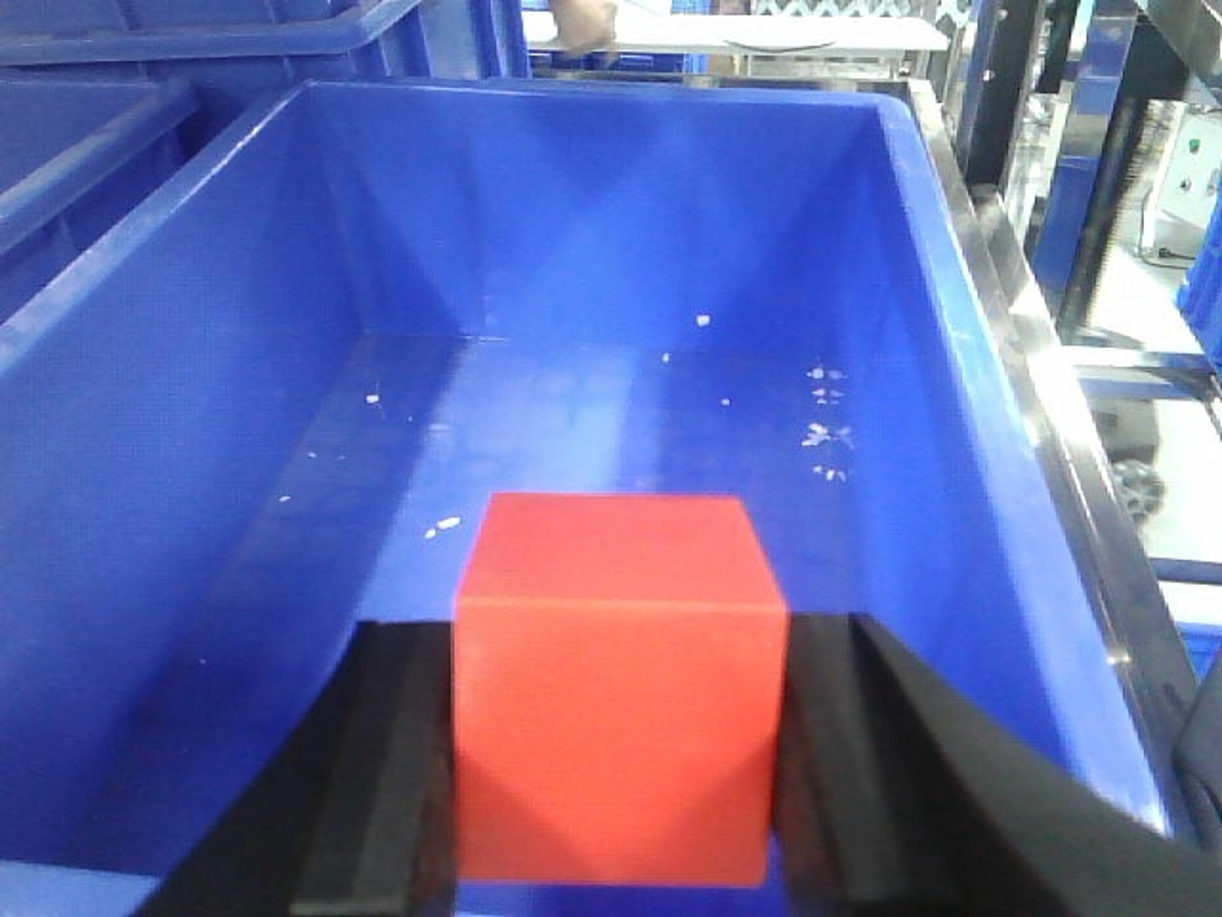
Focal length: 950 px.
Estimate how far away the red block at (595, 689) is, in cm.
10.1
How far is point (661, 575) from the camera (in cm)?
10.5
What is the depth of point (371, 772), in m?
0.08
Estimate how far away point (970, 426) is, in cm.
30.3
